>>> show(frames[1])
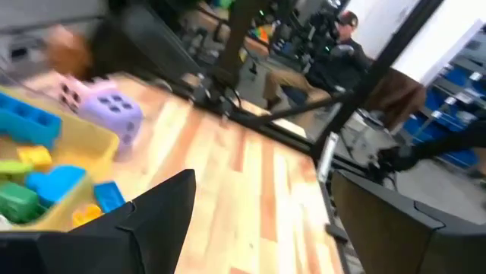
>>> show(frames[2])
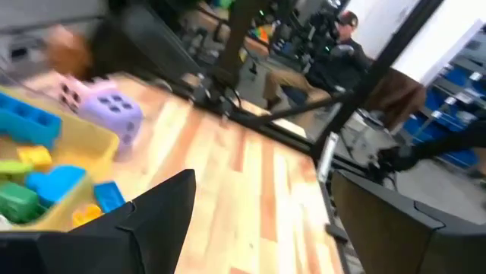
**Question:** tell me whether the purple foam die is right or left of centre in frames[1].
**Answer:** left

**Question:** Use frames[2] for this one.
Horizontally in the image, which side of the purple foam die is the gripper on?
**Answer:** right

